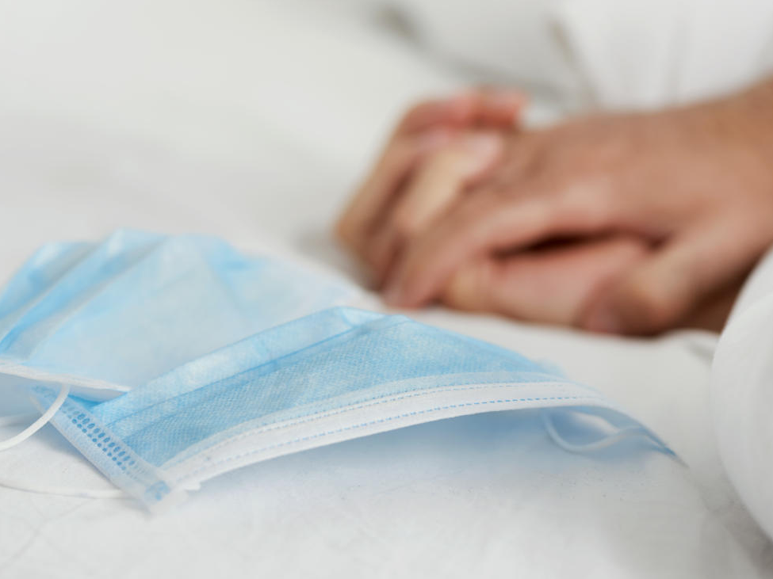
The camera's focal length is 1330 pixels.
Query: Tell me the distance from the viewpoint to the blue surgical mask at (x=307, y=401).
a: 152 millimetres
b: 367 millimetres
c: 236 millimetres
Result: b
